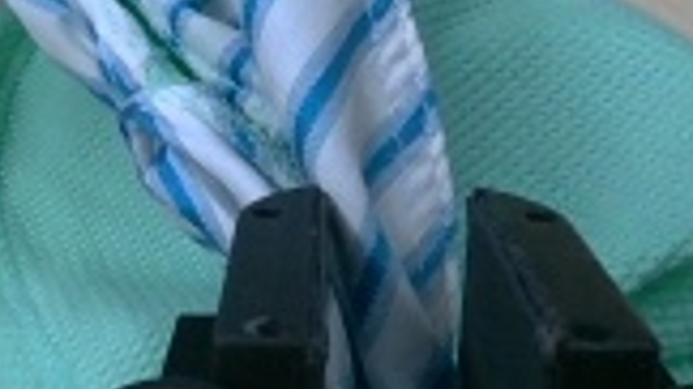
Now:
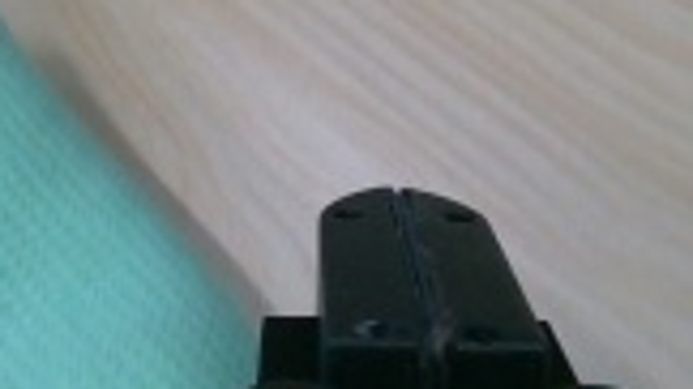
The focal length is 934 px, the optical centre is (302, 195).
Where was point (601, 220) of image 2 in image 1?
out of view
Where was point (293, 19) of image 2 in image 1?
out of view
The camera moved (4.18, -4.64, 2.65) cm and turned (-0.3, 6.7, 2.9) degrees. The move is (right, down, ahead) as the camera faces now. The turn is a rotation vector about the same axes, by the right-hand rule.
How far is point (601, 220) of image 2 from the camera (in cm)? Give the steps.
In image 1: out of view, so can't triangulate
Estimated depth ≈ 16.8 cm
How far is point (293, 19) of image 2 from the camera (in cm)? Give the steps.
In image 1: out of view, so can't triangulate
Estimated depth ≈ 20.2 cm
